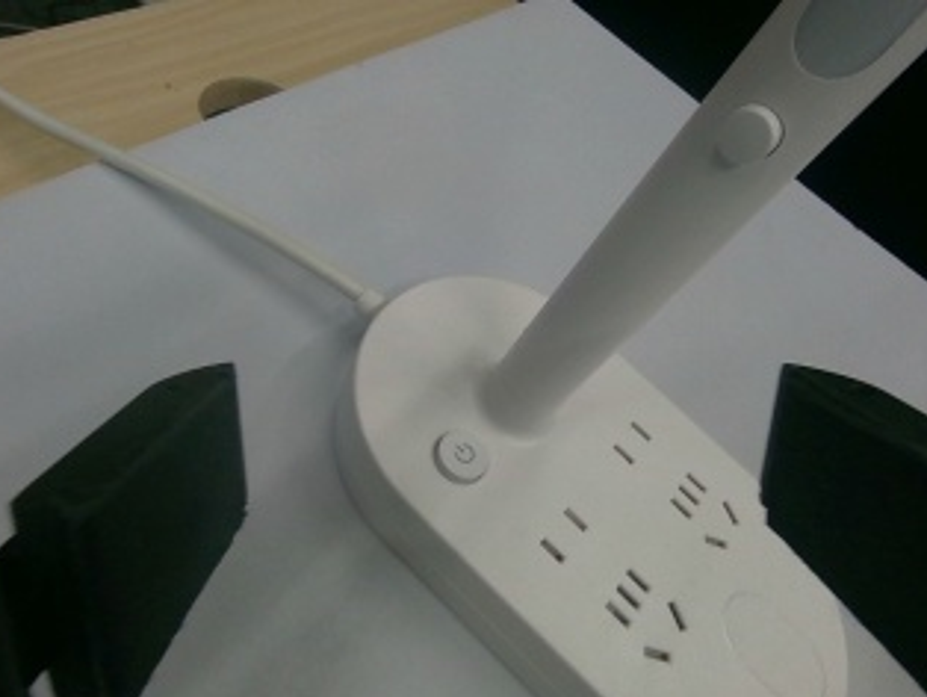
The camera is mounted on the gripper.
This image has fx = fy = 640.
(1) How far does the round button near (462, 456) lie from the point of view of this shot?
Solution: Around 182 mm
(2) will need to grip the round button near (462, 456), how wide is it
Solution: Around 15 mm
